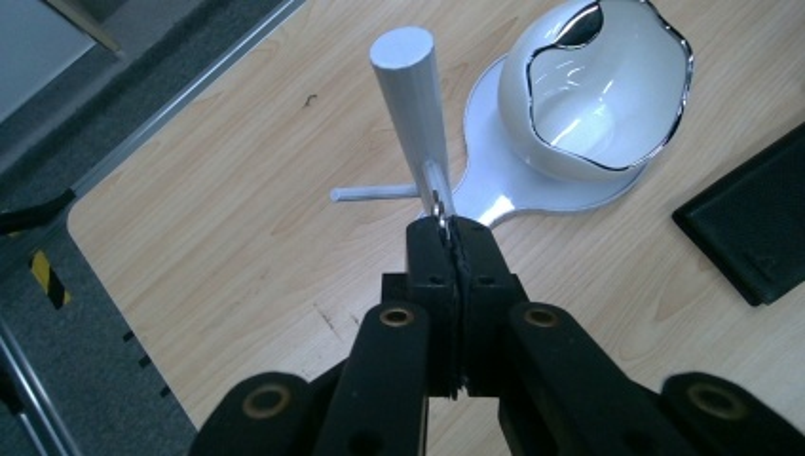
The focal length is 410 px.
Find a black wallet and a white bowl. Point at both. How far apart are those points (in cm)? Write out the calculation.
Black wallet: at (741, 219), depth: about 32.6 cm
White bowl: at (597, 73), depth: about 35.2 cm
Offset in the image plane: about 16.3 cm
Depth offset = 35.2 - 32.6 = 2.6 cm
Total distance = sqrt(offset in the image plane^2 + depth offset^2) = sqrt(16.3^2 + 2.6^2) = 16.5 cm
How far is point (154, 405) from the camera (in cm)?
101.3
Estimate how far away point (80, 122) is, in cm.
118.1
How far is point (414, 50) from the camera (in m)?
0.127
